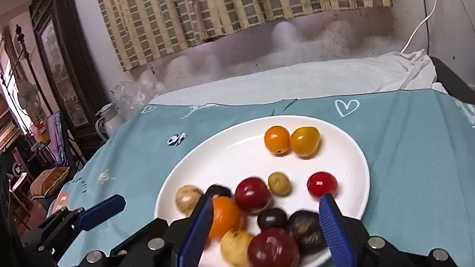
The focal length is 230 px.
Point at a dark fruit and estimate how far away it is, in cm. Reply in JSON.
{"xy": [271, 217], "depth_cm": 21.3}
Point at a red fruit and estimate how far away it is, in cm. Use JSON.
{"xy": [273, 254], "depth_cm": 15.7}
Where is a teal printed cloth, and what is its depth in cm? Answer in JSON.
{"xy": [456, 185], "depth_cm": 17.4}
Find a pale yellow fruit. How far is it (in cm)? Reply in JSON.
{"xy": [236, 241], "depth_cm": 18.7}
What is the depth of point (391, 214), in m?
0.195
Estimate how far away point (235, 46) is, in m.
1.054
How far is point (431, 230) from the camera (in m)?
0.158
